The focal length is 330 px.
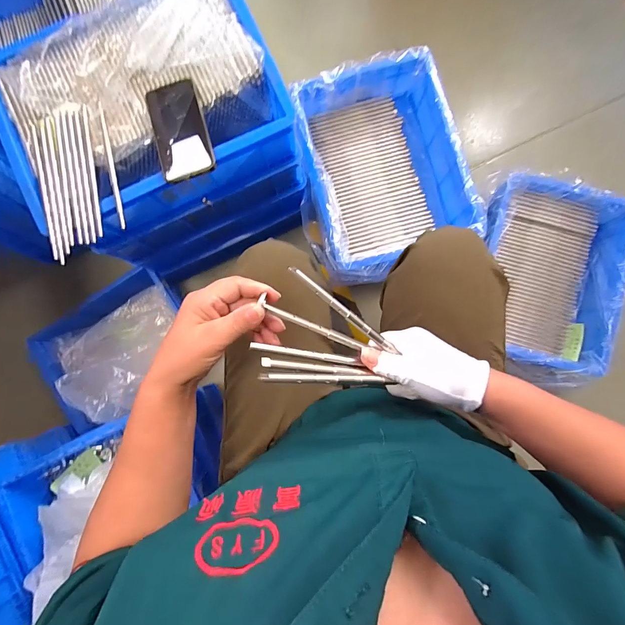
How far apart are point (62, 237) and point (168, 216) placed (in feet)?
0.540

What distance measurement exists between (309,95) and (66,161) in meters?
0.472

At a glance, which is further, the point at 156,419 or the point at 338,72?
the point at 338,72

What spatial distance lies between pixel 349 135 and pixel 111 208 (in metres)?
0.537

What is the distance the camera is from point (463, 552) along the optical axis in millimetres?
156

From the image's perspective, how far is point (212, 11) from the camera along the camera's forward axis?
48.7 cm

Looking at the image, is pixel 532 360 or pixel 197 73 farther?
pixel 532 360

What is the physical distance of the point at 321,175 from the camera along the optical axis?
0.665 metres

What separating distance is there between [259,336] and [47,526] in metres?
0.493

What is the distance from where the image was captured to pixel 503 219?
0.750 metres

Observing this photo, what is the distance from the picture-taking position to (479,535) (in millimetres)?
180

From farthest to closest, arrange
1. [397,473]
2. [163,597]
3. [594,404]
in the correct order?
[594,404]
[397,473]
[163,597]

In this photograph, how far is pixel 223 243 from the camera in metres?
0.806

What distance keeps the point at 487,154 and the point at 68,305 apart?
3.735 ft

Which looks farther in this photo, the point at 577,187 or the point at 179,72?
the point at 577,187

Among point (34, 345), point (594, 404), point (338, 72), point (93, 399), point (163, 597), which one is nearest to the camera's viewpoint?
point (163, 597)

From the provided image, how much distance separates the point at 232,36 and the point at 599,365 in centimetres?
93.3

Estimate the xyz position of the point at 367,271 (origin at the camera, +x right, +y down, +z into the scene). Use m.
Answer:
(0.110, -0.080, 0.657)

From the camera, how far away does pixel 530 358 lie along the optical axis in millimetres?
736

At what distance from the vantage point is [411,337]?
0.342 meters

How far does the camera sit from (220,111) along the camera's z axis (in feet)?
1.713

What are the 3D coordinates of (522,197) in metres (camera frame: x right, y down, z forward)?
(0.476, -0.261, 0.756)

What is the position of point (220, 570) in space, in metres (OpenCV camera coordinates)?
(-0.051, 0.144, 0.186)
